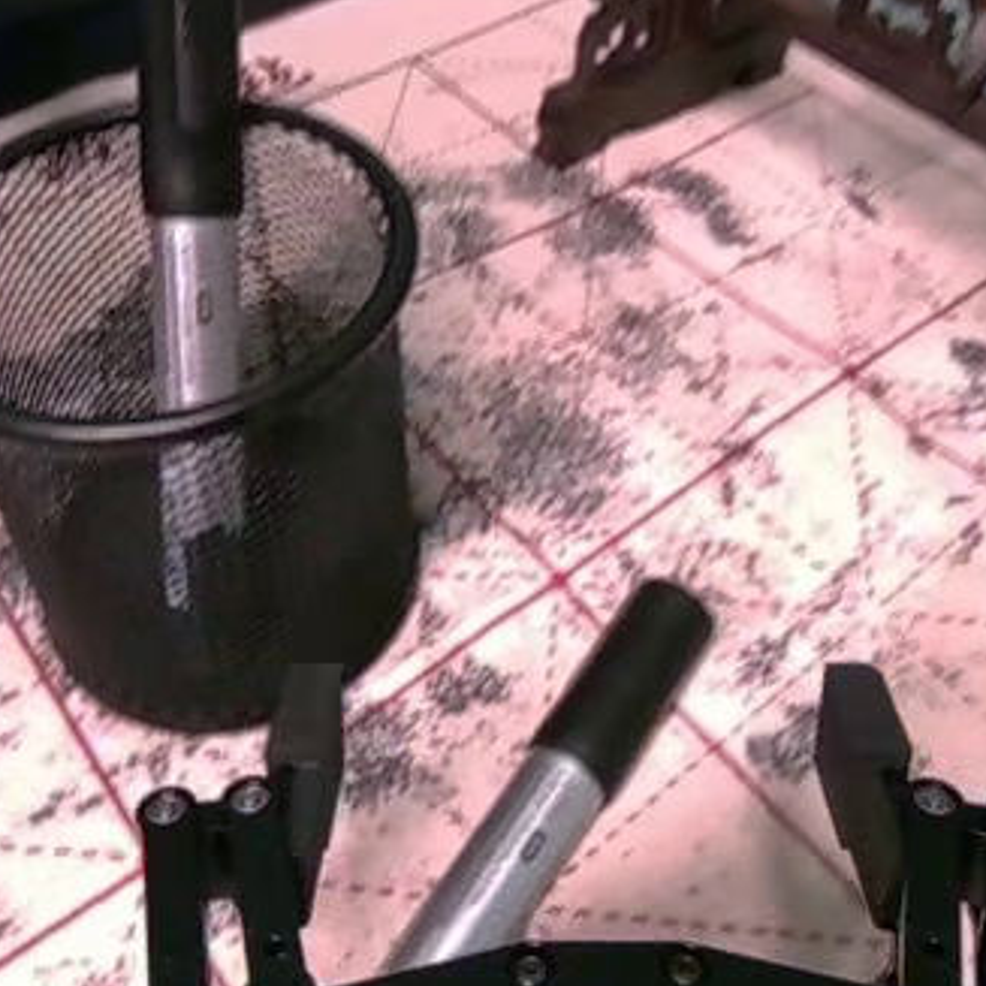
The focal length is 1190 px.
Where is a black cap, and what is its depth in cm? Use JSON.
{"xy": [616, 701], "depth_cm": 23.5}
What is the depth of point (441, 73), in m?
0.424
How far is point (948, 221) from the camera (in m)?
0.369
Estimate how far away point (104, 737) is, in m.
0.243
